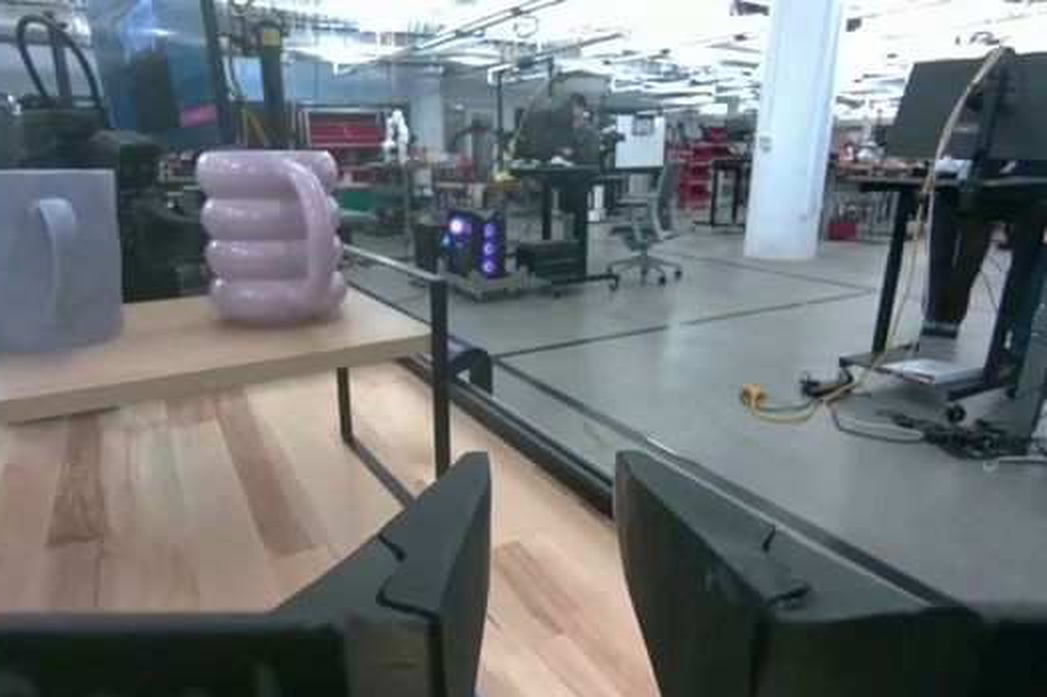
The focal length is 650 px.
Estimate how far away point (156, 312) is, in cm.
44.7
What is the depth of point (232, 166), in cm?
38.2
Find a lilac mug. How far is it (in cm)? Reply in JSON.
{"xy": [272, 216], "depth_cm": 38.6}
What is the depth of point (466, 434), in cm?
61.4
